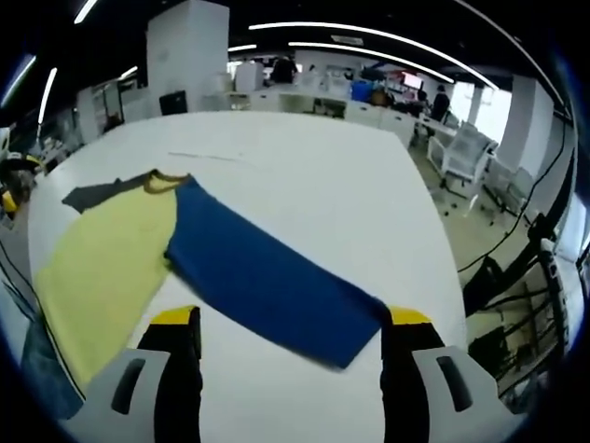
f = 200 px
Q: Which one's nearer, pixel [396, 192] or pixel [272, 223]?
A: Pixel [272, 223].
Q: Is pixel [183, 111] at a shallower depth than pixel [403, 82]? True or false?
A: True.
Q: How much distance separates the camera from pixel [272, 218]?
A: Roughly 0.30 m.
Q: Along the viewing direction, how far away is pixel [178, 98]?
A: Roughly 2.00 m.
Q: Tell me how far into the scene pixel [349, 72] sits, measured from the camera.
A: Roughly 4.64 m.
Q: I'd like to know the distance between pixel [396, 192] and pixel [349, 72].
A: Roughly 6.38 m.
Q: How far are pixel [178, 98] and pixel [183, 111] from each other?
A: Roughly 0.22 m.
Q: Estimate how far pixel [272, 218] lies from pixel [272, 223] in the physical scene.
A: Roughly 0.01 m.
